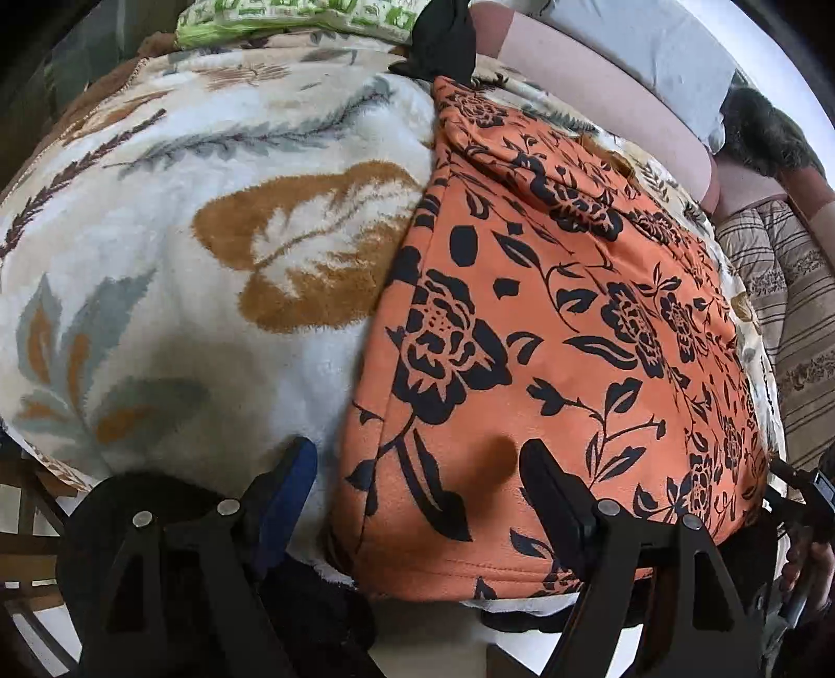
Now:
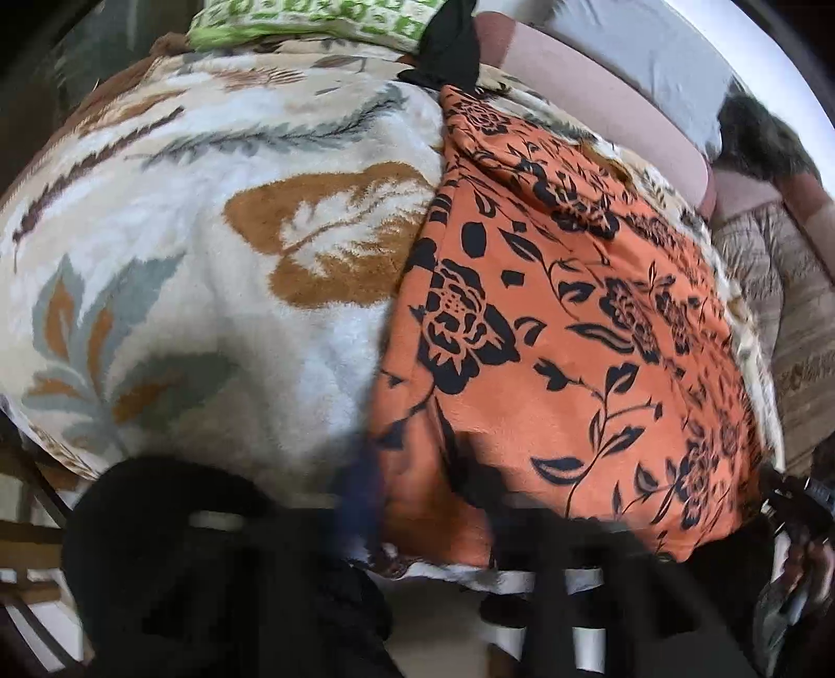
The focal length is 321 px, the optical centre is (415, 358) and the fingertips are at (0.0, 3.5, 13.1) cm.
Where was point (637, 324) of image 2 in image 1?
[641, 333]
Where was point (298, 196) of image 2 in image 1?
[273, 203]
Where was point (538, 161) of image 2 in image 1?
[537, 156]
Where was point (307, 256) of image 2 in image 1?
[278, 272]
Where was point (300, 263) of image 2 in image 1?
[271, 280]
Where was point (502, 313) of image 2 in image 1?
[493, 328]
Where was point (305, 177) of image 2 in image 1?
[282, 181]
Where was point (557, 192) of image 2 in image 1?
[556, 188]
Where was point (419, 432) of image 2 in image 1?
[394, 469]
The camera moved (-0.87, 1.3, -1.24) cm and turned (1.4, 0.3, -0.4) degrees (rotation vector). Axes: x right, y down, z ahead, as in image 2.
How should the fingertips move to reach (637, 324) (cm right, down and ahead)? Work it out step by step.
Match in image 1: (641, 333)
Lens distortion: too large to triangulate
Estimated depth ≈ 18.7 cm
Right of the camera ≈ 15.7 cm
Down from the camera ≈ -2.4 cm
Offset = (right, down, depth) - fingertips = (15.7, -2.4, 18.7) - (0.0, 3.5, 13.1) = (15.7, -5.9, 5.6) cm
Between the fingers? no
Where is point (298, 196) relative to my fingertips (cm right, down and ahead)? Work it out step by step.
Match in image 1: (273, 203)
Lens distortion: too large to triangulate
Estimated depth ≈ 15.8 cm
Right of the camera ≈ -6.7 cm
Down from the camera ≈ -9.2 cm
Offset = (right, down, depth) - fingertips = (-6.7, -9.2, 15.8) - (0.0, 3.5, 13.1) = (-6.7, -12.7, 2.7) cm
Between the fingers? no
